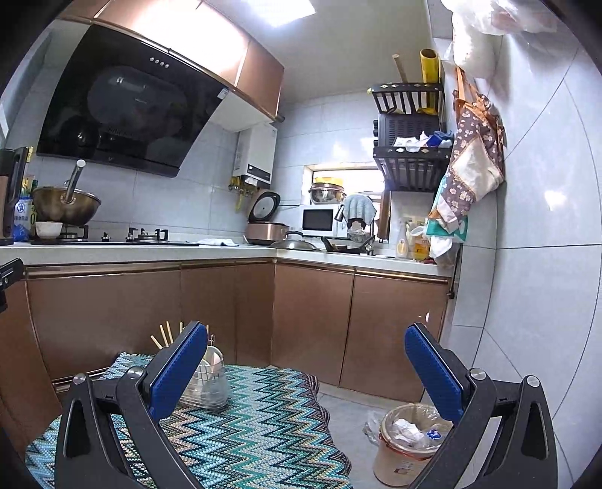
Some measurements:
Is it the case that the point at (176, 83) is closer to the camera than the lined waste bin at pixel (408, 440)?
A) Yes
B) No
B
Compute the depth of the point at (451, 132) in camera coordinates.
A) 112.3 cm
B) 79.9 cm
B
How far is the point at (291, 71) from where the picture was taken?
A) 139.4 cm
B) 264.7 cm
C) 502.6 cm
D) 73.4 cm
A
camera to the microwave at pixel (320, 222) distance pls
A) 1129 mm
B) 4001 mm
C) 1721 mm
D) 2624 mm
C
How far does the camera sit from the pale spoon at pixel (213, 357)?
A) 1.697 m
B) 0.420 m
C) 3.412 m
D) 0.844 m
B
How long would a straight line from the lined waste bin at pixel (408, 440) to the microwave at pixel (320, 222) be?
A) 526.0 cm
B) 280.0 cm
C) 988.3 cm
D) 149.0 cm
D
